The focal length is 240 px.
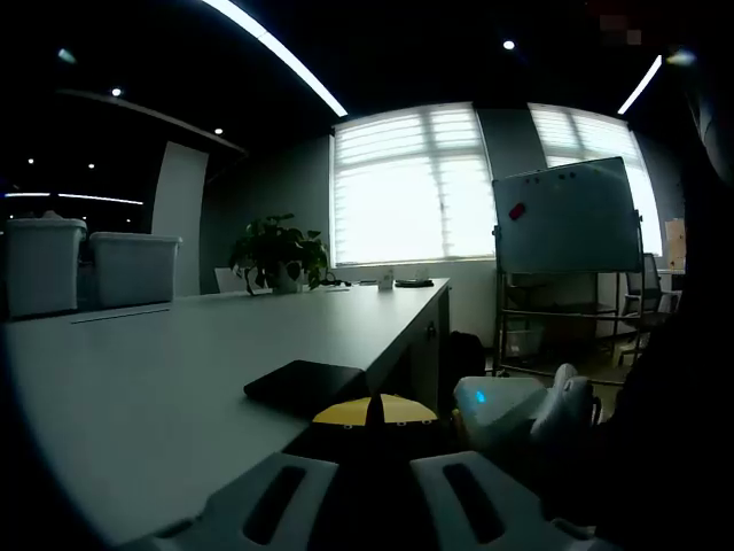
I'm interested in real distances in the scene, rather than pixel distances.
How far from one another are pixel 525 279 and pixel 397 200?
1445 mm

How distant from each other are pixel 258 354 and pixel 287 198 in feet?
9.776

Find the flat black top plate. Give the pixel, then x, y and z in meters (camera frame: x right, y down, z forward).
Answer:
(304, 385), at (-0.039, 0.059, 0.123)

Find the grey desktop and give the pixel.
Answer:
[172,379]

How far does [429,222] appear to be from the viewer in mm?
2267

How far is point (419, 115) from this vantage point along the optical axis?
227.3 cm

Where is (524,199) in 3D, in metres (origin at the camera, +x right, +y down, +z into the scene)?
(0.870, -0.462, 1.158)

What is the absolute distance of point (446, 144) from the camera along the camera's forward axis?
2.186m

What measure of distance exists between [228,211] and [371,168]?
2.312 m

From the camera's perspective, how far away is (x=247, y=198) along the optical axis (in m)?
3.027

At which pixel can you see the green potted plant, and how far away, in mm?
(275, 253), 869 mm

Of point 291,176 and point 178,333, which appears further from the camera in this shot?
point 291,176

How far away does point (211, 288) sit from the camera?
10.808 feet

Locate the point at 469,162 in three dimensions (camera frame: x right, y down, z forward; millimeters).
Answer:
(960, -1175, 2117)

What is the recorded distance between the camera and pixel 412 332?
32.2 centimetres

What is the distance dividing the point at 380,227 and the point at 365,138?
1.128 metres

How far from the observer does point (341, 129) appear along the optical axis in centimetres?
260.6

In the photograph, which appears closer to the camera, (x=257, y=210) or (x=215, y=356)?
(x=215, y=356)

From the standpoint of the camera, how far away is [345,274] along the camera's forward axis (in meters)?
2.514

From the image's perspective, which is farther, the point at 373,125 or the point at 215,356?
the point at 373,125
